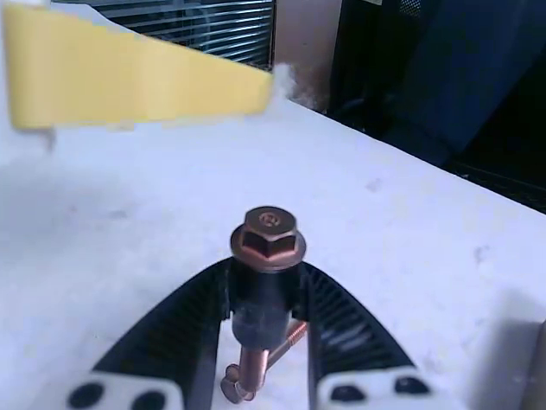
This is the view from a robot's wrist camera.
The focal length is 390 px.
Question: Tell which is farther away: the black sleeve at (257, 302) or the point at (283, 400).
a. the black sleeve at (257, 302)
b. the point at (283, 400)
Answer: b.

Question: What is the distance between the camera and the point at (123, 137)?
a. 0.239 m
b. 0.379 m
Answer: b.

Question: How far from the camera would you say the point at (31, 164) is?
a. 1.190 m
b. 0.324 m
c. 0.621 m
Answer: b.

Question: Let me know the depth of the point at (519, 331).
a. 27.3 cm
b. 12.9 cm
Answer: a.

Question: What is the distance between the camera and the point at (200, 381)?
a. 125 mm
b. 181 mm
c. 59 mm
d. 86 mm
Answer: d.

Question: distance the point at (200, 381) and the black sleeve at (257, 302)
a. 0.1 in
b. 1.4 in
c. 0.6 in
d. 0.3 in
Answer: b.

